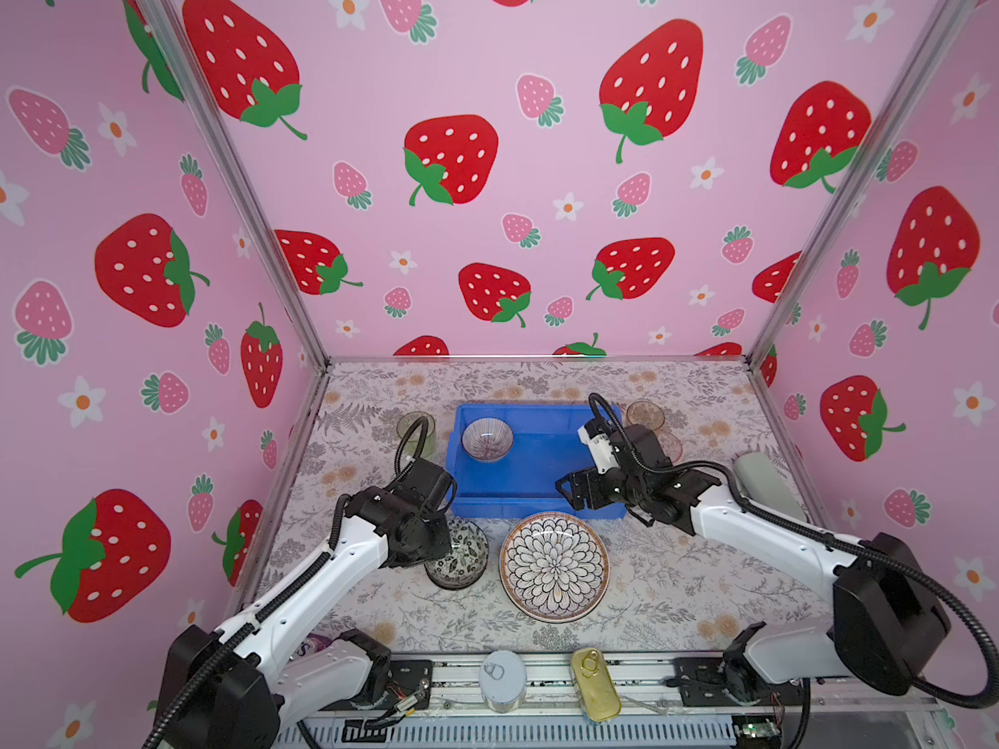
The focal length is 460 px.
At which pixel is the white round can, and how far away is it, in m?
(502, 675), 0.714 m
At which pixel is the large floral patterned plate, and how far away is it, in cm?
(555, 567), 86.7 cm
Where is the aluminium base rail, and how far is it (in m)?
(414, 703), 0.728 m
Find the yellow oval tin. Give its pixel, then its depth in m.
(600, 700), 0.701 m
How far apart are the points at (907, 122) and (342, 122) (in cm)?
100.0
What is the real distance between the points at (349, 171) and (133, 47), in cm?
33.3
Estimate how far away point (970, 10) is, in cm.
68.4
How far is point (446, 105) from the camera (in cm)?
81.2
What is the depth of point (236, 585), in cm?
90.5
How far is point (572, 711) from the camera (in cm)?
74.0
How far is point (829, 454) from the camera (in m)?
0.96
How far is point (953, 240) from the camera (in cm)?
70.4
